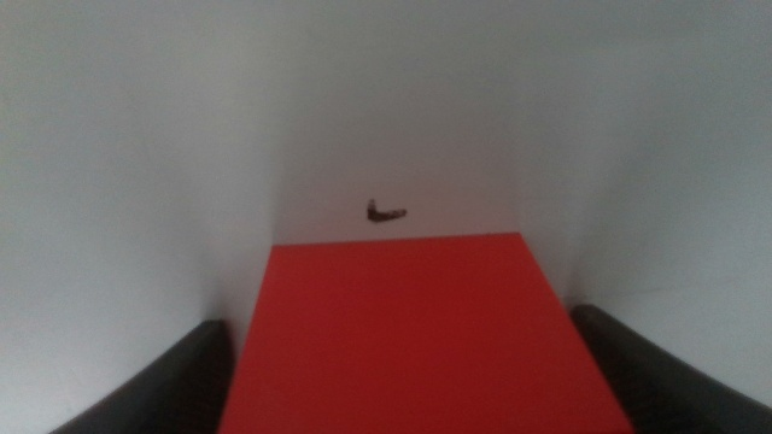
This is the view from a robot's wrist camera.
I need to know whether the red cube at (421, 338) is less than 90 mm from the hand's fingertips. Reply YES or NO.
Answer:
YES
